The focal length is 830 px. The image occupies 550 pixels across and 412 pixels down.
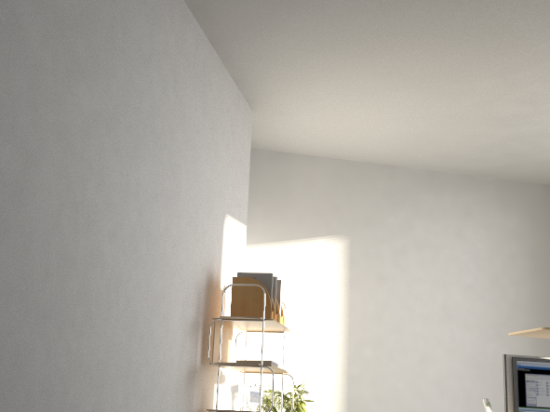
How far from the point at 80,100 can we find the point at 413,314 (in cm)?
431

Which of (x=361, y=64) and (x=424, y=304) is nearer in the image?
(x=361, y=64)

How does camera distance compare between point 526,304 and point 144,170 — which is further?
point 526,304

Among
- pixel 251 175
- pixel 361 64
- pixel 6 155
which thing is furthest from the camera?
pixel 251 175

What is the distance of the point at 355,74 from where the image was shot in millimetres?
5273

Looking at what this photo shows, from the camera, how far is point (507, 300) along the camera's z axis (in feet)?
23.1

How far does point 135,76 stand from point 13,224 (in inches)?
49.7

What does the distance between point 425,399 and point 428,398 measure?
0.08 feet

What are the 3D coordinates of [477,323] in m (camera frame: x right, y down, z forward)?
(1.68, 0.97, 6.93)

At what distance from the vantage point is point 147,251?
383 cm

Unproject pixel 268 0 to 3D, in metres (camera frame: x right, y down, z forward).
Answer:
(-0.04, -1.10, 4.38)

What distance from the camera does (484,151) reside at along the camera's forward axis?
6.61 metres

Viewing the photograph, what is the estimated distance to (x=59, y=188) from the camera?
2.95 metres

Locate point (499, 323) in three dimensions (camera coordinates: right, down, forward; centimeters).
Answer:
(186, 98, 697)

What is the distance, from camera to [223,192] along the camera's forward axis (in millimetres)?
5161

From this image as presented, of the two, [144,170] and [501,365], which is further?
[501,365]

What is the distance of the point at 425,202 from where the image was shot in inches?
278

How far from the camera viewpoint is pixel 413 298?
22.4 feet

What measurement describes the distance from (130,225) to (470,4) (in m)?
2.14

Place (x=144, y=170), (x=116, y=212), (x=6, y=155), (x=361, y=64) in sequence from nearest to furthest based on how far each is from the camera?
1. (x=6, y=155)
2. (x=116, y=212)
3. (x=144, y=170)
4. (x=361, y=64)

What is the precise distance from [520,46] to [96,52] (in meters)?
2.65

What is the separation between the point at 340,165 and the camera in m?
6.94

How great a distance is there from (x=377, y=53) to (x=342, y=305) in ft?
7.89
